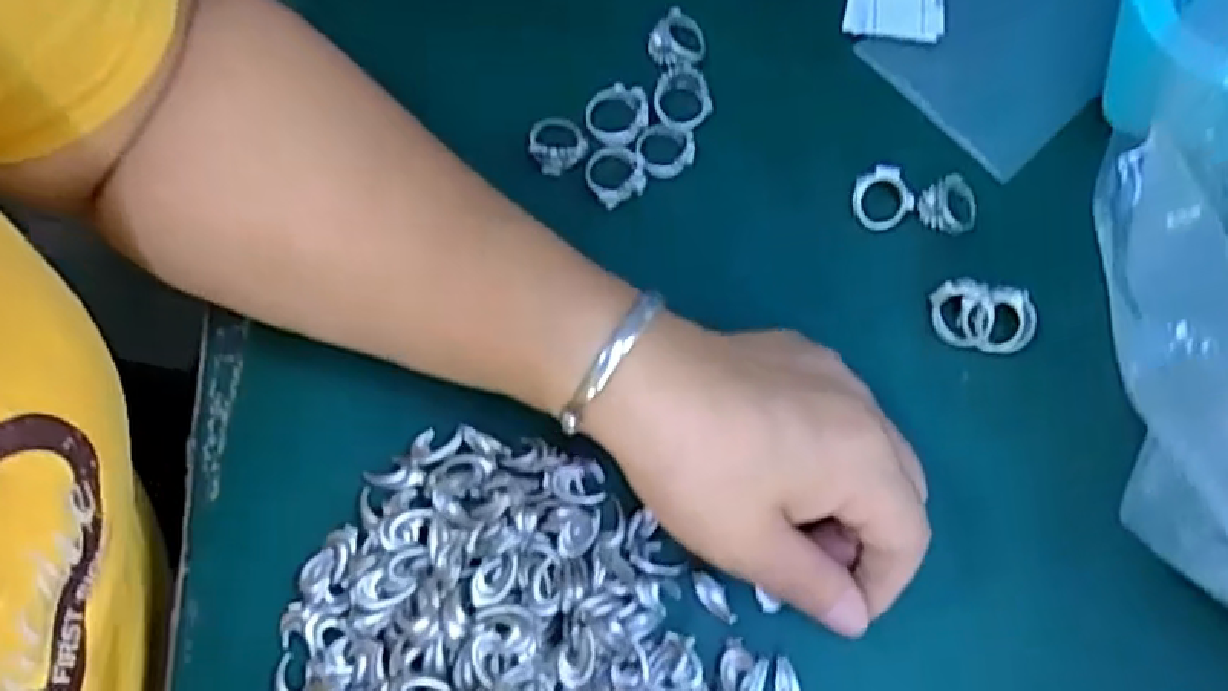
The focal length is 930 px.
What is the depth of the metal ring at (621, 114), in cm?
35.8
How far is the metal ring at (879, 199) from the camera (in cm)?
35.4
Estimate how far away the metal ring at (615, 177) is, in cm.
35.5
